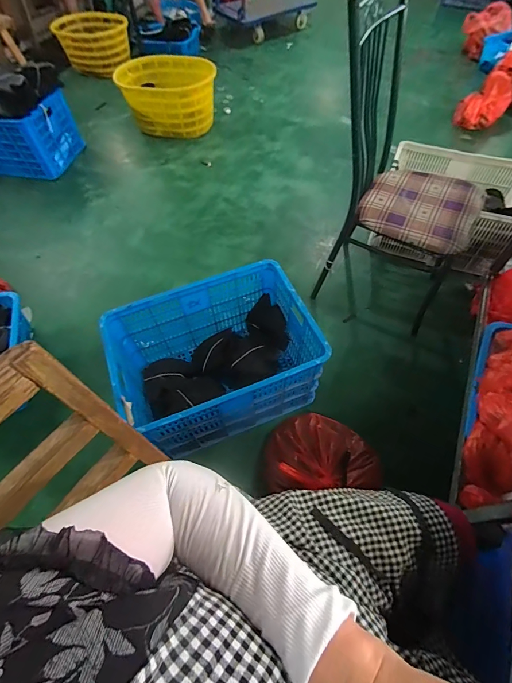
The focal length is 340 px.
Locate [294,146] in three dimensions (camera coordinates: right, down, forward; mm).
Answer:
(241, -1213, 2105)

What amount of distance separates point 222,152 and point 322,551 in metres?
2.21

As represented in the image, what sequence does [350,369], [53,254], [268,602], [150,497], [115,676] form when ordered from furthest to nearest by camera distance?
[53,254] > [350,369] > [150,497] > [268,602] > [115,676]

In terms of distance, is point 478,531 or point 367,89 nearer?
point 478,531

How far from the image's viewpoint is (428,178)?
1192 mm

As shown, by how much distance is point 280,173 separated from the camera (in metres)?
1.96

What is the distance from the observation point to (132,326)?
3.727 feet

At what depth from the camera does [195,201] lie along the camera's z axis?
1.87 meters

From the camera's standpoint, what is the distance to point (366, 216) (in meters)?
1.13

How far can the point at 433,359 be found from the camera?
1319 mm

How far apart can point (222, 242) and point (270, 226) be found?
256 mm

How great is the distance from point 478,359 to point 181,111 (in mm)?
2082

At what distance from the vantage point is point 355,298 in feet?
4.79

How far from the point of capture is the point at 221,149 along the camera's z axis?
6.941 feet

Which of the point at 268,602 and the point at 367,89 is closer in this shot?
the point at 268,602

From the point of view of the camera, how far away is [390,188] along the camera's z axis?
116.9 cm

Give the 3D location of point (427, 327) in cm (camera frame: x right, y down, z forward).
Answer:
(66.5, -5.5, 131.7)

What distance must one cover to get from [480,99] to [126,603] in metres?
2.77

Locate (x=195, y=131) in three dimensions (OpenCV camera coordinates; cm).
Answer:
(-38.3, -132.9, 214.3)

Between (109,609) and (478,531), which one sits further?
(478,531)

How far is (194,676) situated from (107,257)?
1719mm

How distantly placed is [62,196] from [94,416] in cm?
193.5

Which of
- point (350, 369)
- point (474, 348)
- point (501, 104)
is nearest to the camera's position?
point (474, 348)
